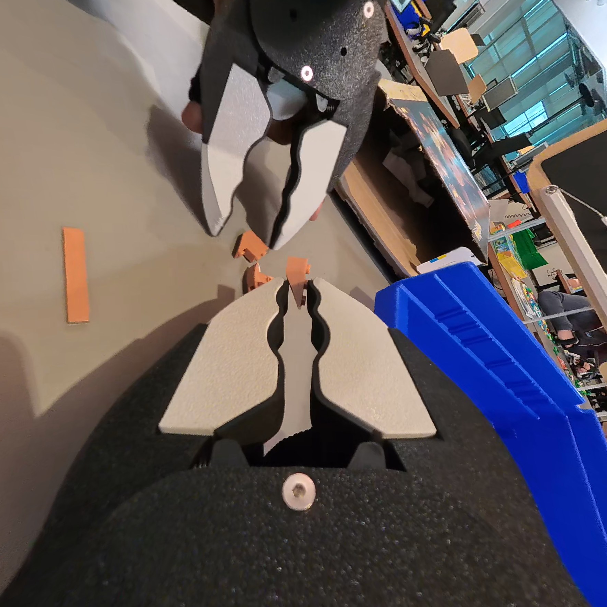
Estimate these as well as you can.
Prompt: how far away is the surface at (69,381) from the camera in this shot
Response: Around 11.7 cm.

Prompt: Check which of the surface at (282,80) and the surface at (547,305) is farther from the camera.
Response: The surface at (547,305).

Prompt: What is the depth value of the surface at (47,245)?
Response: Around 12.7 cm.

